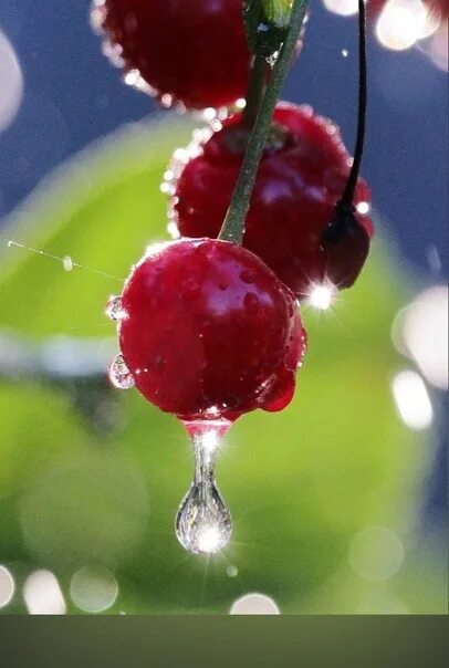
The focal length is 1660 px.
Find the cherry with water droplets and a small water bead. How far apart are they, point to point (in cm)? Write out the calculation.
Cherry with water droplets: pixel (277, 196), depth ~ 15.7 cm
Small water bead: pixel (205, 494), depth ~ 16.2 cm
Gap in the image plane ~ 3.0 cm
Depth gap = 16.2 - 15.7 = 0.5 cm
Straight-line distance = sqrt(gap in the image plane**2 + depth gap**2) = sqrt(3.0**2 + 0.5**2) = 3.0 cm
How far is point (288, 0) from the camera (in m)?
0.15
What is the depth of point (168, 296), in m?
0.14
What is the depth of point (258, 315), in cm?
13.6
